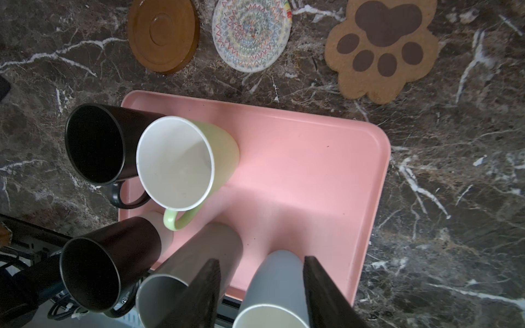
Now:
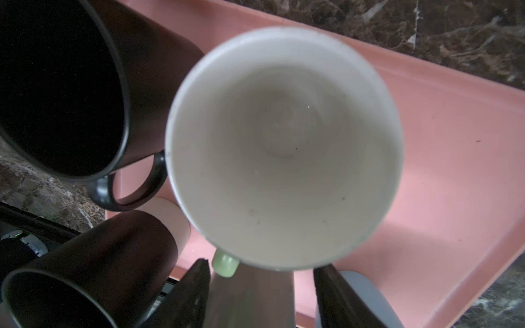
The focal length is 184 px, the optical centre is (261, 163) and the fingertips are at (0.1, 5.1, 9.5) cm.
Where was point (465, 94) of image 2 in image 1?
[309, 122]
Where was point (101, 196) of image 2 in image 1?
[115, 199]
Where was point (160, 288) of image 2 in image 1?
[148, 268]
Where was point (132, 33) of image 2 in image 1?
[129, 121]
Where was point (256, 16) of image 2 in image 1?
[194, 100]
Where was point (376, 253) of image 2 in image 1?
[292, 232]
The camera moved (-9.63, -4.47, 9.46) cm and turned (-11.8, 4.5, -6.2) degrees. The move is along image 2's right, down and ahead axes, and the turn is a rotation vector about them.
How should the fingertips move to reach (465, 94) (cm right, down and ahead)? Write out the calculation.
In image 1: (309, 122)
Lens distortion: small
With the camera's turn undone = (309, 122) rotated by (11.8, -4.5, 6.2) degrees = (303, 86)
Disparity in x = 303 - 465 = -162 px
Pixels from centre = 303 - 261 = 42 px
Depth = (focal length · move right - pixels from centre · move ahead) / disparity = (184 · (-9.63) - 42 · 9.46) / (-162) = (-1771.92 - 397.32) / (-162) = -2169.24 / (-162) = 13.4 cm
Right of the camera ≈ 14.9 cm
Down from the camera ≈ -4.7 cm
Offset = (right, down, depth) - fingertips = (14.9, -4.7, 13.4) - (0.1, 5.1, 9.5) = (14.8, -9.8, 3.9) cm
If I closed now, would that point be between the fingertips? no
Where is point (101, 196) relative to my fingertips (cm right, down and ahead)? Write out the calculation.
In image 1: (115, 199)
Lens distortion: small
With the camera's turn undone = (115, 199) rotated by (11.8, -4.5, 6.2) degrees = (90, 144)
Disparity in y = 144 - 196 = -52 px
Pixels from centre = 144 - 163 = -19 px
Depth = (focal length · move down - pixels from centre · move ahead) / disparity = (184 · (-4.47) - (-19) · 9.46) / (-52) = (-822.48 - (-179.74)) / (-52) = -642.74 / (-52) = 12.4 cm
Right of the camera = (x - centre x) · depth / focal length = (101 - 261) · 12.4 / 184 = -10.8 cm
Down from the camera = (y - centre y) · depth / focal length = (196 - 163) · 12.4 / 184 = 2.2 cm
Offset = (right, down, depth) - fingertips = (-10.8, 2.2, 12.4) - (0.1, 5.1, 9.5) = (-10.9, -2.9, 2.9) cm
If I closed now, would that point be between the fingertips? no
